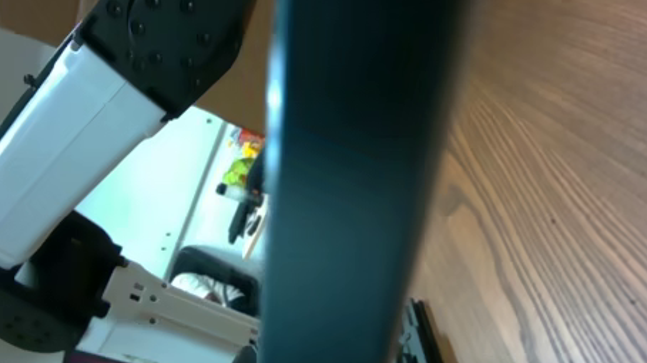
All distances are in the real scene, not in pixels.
The estimated distance from the spot at (150, 311) to the spot at (443, 302) is 34.1 centimeters.
Checking the spot at (150, 311) against the spot at (163, 148), the farther from the camera turns out to be the spot at (163, 148).
In this image, the depth of the spot at (623, 46) is roughly 44.1 centimeters.
Between the spot at (623, 46) and the spot at (251, 245), the distance is 212.5 centimeters.
By my estimate, the spot at (251, 245) is 241.1 centimeters from the camera.
The spot at (443, 302) appears at a camera distance of 54.8 centimeters.
